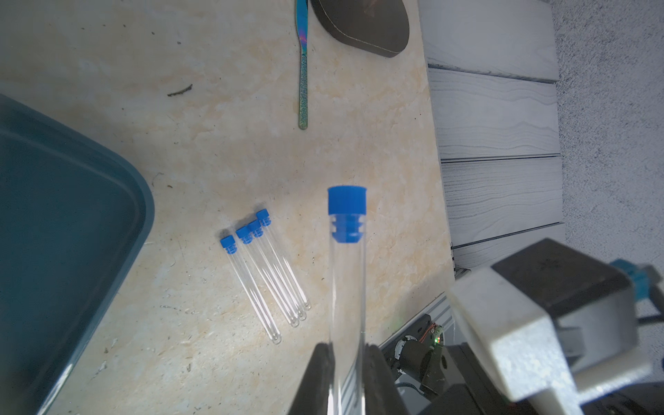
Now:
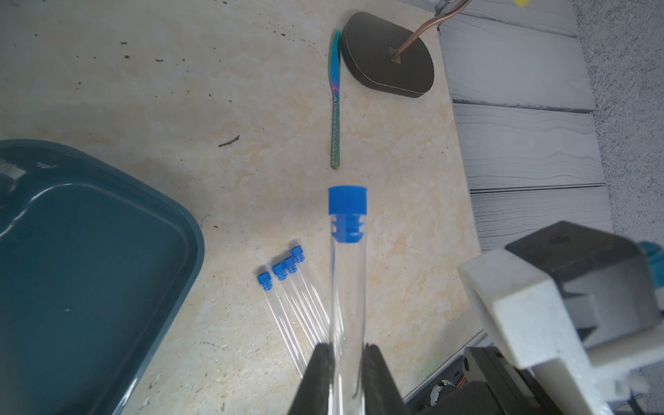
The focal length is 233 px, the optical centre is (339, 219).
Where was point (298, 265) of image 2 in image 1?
[264, 228]
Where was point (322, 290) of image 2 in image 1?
[290, 254]
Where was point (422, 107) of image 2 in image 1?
[395, 68]
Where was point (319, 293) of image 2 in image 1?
[288, 259]
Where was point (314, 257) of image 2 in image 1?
[281, 221]
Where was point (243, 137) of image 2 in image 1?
[197, 87]
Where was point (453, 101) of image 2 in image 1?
[428, 65]
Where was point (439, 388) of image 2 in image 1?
[403, 343]
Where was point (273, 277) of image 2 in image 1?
[237, 240]
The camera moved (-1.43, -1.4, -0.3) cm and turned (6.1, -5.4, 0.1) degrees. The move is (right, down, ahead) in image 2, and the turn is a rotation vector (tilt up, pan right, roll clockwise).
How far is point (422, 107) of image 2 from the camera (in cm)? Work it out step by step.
Same point in image 1: (395, 68)
Lens distortion: small, but non-square pixels can throw off triangulation
Estimated depth ~ 50.4 cm
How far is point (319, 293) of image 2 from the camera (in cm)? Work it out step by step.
Same point in image 1: (288, 259)
Lens distortion: small
Corrected for the turn = (288, 259) rotated by (-6.1, 5.4, -0.1) degrees = (310, 284)
Parallax in x = 310 - 319 = -9 px, too small to triangulate
Estimated depth ~ 34.4 cm
